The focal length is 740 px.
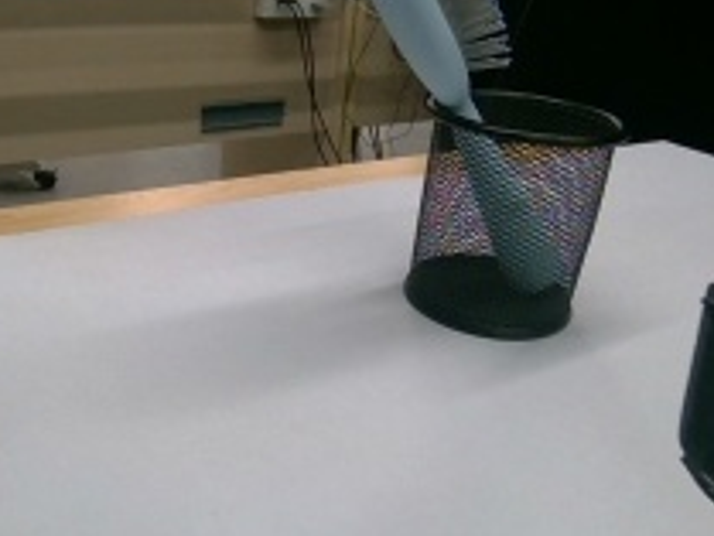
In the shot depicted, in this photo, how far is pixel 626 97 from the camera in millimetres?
1622

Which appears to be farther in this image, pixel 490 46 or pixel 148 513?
pixel 490 46

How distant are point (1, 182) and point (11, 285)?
6.333 feet

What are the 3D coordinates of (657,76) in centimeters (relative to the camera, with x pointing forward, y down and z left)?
(156.3, -37.9, -58.5)

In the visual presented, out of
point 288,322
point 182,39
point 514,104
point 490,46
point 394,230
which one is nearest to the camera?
point 490,46

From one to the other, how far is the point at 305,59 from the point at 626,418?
1470mm

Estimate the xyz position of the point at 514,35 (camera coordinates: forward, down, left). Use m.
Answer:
(1.518, -0.458, -0.302)

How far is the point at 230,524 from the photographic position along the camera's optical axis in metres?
0.23

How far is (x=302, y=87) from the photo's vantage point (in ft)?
5.56

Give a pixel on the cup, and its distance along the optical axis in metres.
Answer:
(503, 213), 0.336 metres

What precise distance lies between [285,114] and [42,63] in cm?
56.3

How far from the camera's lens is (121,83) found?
144.2cm

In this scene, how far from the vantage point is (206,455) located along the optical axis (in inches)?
10.05

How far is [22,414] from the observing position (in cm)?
26.1

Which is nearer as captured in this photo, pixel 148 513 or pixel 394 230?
pixel 148 513

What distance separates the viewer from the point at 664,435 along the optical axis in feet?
1.00

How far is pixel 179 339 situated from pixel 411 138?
1.67 meters

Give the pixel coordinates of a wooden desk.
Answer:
[35, 49]

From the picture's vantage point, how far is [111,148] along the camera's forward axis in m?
1.49
